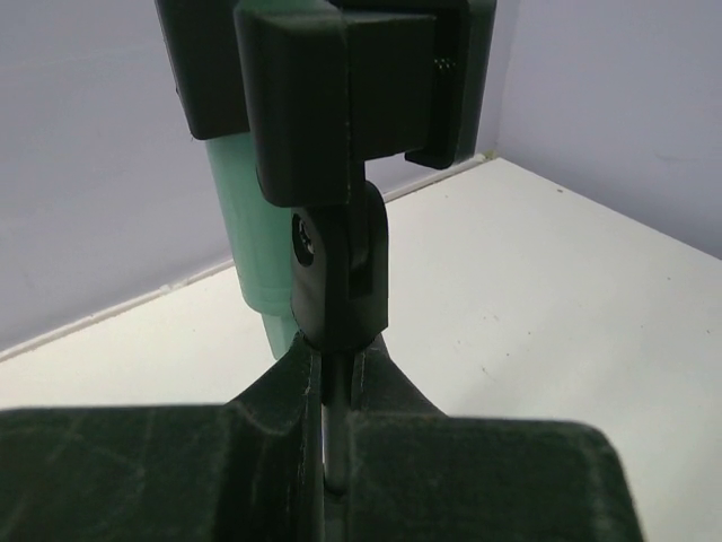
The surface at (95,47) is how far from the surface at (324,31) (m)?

0.389

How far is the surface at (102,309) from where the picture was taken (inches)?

18.7

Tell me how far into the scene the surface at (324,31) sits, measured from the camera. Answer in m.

0.065

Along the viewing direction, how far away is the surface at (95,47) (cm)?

35.5

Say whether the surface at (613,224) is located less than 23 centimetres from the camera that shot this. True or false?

False

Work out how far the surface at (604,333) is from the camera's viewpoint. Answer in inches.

16.7

